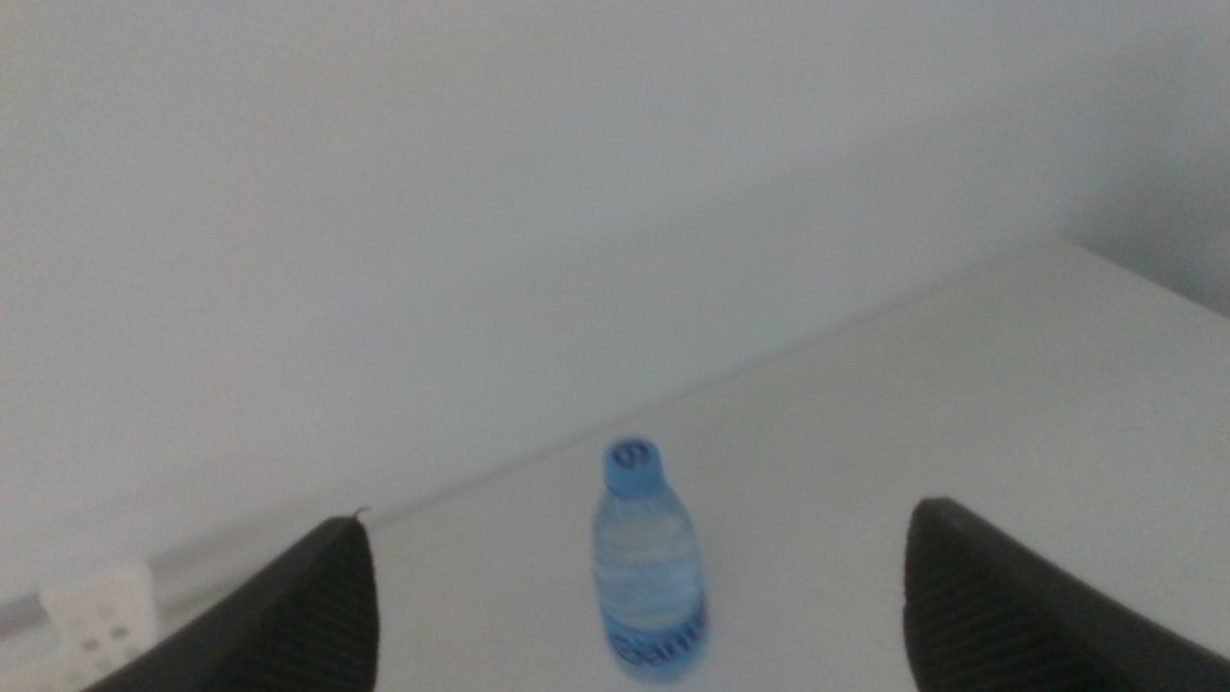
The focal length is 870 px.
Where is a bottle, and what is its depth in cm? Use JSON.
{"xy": [646, 550], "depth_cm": 47.3}
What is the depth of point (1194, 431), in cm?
64.9
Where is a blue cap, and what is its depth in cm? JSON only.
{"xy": [635, 477], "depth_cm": 45.9}
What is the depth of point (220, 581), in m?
0.633
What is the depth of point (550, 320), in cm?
64.7
